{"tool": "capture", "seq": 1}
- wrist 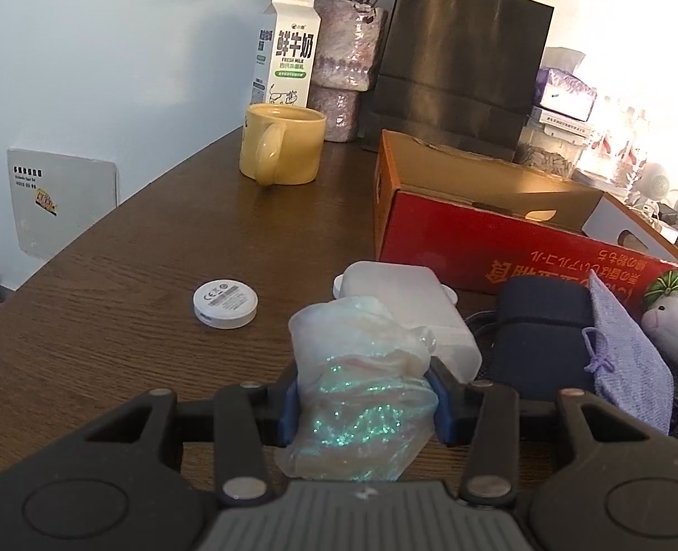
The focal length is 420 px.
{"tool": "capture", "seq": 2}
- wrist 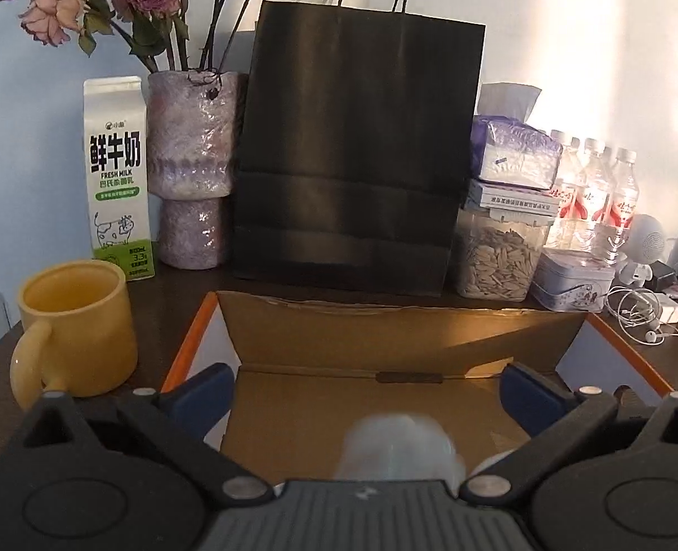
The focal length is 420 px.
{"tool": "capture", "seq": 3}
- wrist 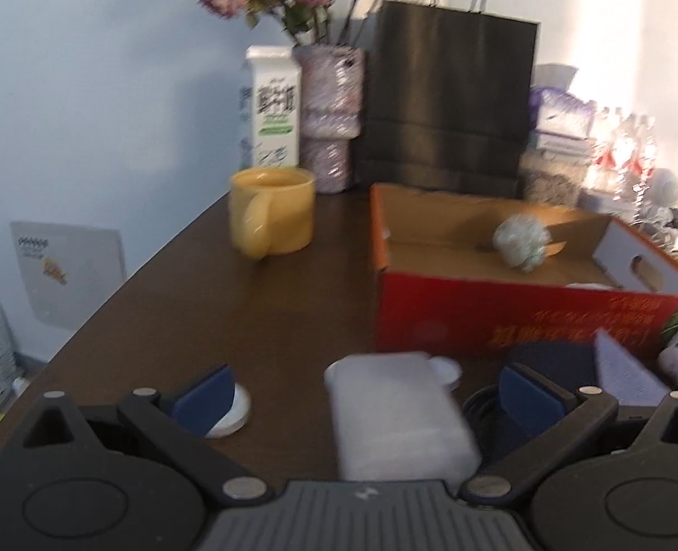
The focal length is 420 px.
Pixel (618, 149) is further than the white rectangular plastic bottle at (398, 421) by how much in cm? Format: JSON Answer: {"answer_cm": 43.5}
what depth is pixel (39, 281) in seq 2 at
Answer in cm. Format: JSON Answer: {"answer_cm": 28.2}
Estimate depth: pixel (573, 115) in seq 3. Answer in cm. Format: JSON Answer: {"answer_cm": 54.3}
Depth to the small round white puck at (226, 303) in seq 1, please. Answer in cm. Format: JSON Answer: {"answer_cm": 25.1}
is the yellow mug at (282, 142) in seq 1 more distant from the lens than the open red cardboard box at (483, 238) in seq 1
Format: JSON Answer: {"answer": true}
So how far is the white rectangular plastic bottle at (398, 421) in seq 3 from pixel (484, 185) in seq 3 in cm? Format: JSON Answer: {"answer_cm": 52.7}
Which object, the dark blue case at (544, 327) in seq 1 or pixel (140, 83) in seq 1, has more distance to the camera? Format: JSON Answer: {"answer": "pixel (140, 83) in seq 1"}
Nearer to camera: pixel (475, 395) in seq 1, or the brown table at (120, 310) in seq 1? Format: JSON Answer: {"answer": "pixel (475, 395) in seq 1"}
